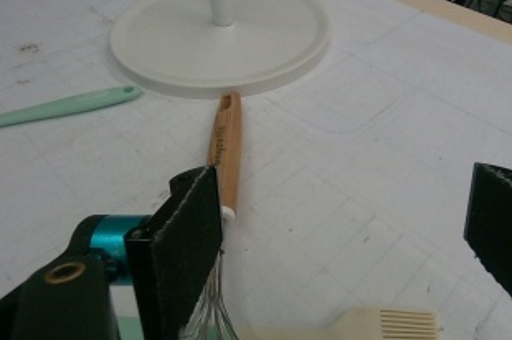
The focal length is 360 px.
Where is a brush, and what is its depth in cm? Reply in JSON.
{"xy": [91, 101], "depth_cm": 27.4}
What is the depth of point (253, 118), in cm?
27.5
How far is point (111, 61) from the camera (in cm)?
32.0
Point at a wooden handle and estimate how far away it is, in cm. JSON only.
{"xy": [225, 141], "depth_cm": 23.0}
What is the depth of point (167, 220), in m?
0.073
